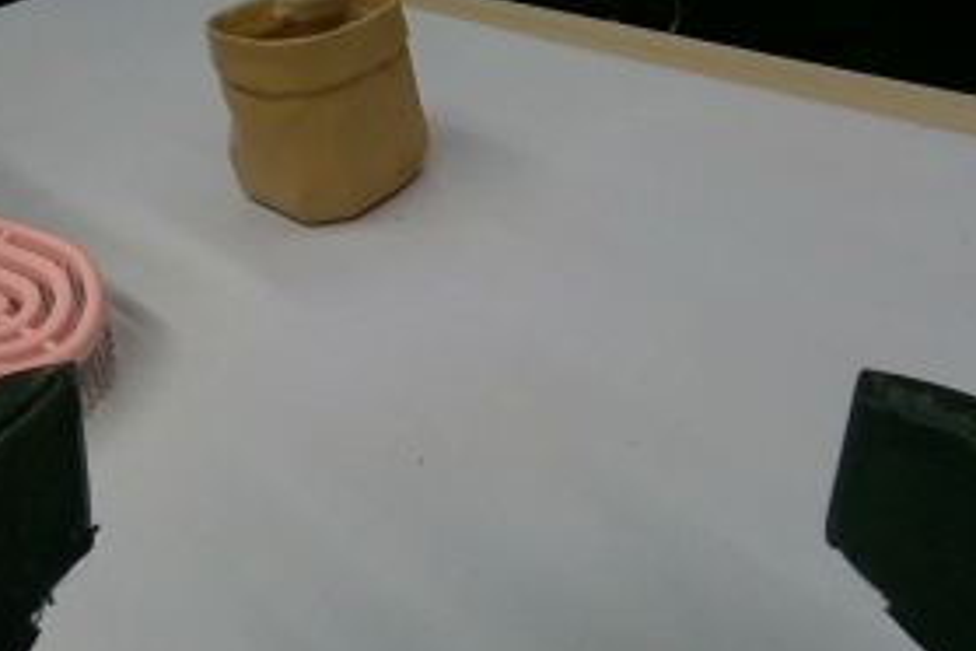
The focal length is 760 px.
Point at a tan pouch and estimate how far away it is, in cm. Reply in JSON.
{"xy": [327, 145], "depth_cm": 28.9}
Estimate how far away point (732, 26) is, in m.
1.427
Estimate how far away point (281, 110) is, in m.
0.280
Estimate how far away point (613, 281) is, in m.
0.271
